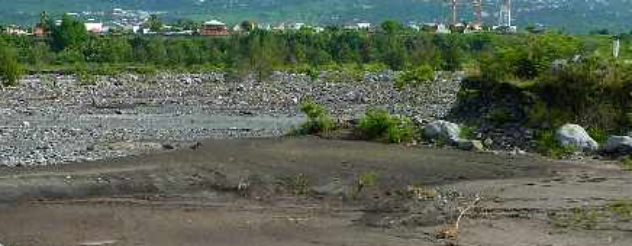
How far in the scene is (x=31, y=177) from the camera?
15608 millimetres

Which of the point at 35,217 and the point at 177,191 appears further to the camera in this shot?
the point at 177,191

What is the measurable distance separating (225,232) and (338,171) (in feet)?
18.9

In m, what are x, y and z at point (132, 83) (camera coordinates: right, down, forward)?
(-9.83, -2.13, 53.31)

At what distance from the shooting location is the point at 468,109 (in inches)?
1052

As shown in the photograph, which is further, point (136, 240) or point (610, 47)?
point (610, 47)

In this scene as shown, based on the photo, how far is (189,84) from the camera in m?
52.2

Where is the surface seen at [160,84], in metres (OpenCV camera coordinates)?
(-8.17, -2.01, 52.17)

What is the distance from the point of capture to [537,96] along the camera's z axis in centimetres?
2487

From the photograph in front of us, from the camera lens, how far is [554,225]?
12.5 m

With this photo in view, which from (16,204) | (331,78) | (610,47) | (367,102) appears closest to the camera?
(16,204)

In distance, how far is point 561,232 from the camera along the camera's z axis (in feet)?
39.4

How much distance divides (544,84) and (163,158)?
1079cm

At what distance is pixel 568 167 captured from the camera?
18.8 metres

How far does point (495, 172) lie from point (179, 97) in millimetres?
27942

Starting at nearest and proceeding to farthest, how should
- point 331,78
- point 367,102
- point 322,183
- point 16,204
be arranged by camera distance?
point 16,204
point 322,183
point 367,102
point 331,78

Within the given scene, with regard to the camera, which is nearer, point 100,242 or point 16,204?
point 100,242

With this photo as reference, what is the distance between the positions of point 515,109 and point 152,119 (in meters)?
12.5

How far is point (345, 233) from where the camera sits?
1169cm

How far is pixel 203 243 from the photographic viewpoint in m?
11.0

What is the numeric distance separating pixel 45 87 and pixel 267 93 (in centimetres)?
1166

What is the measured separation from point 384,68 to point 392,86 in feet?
65.2

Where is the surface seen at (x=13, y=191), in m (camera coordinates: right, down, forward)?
(-4.38, 1.00, 14.34)
